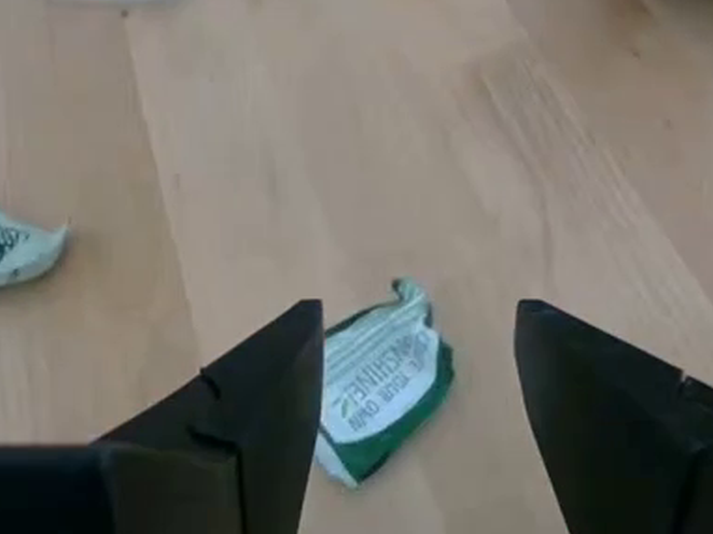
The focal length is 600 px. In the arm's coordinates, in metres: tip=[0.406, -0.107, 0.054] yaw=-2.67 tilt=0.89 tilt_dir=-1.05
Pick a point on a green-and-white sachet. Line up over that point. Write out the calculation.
Green-and-white sachet: at (385, 389)
Where the gripper would land: (412, 397)
Offset right in the image ≈ -0.007 m
Offset up in the image ≈ 0.002 m
Image right, in the arm's axes = (cos(yaw), sin(yaw)) = (cos(-2.67), sin(-2.67)) = (-0.891, -0.454)
Image up, in the arm's axes = (-sin(yaw), cos(yaw)) = (0.454, -0.891)
Move = offset right × image right + offset up × image up = -0.007 × (-0.891, -0.454) + 0.002 × (0.454, -0.891) = (0.007, 0.001) m
Target = tip + move = (0.406, -0.107) + (0.007, 0.001) = (0.413, -0.106) m
Length of the move = √(0.007² + 0.001²) = 0.007 m
Lined up already (within 0.02 m)? 0.007 < 0.02, so yes
